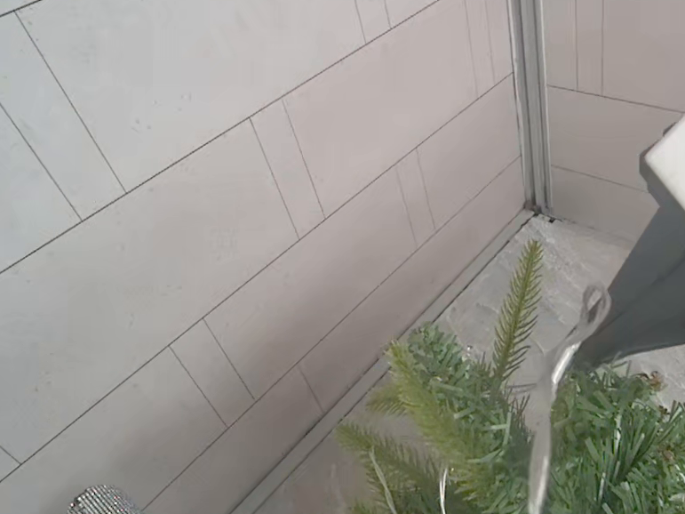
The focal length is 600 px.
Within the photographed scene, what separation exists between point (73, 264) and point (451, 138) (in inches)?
17.07

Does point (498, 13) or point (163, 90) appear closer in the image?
point (163, 90)

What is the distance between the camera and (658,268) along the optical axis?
23.5 cm

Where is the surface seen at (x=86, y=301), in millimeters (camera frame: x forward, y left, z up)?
(542, 190, -36)

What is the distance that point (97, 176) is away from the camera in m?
0.517

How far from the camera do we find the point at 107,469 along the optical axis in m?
0.594

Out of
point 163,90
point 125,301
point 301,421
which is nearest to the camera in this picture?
point 163,90

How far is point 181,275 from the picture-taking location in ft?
1.918

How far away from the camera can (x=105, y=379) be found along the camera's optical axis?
56.9 cm

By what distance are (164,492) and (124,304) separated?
7.58 inches

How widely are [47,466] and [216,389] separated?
5.72 inches

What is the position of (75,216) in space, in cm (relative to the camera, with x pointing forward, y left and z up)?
(51.7, 18.6, 2.5)

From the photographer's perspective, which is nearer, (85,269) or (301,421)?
(85,269)

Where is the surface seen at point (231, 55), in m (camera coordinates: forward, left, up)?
(0.550, 0.082, 0.154)

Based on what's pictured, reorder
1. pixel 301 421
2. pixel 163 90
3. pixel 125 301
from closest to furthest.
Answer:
1. pixel 163 90
2. pixel 125 301
3. pixel 301 421

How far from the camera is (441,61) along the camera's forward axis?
0.708m

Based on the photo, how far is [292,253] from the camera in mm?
655

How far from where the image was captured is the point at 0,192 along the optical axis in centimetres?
48.3

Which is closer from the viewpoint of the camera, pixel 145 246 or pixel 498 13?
pixel 145 246

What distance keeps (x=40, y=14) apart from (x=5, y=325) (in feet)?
0.678

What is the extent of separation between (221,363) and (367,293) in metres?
0.189

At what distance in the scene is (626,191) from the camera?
2.598 feet

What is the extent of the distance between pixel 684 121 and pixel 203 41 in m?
0.433
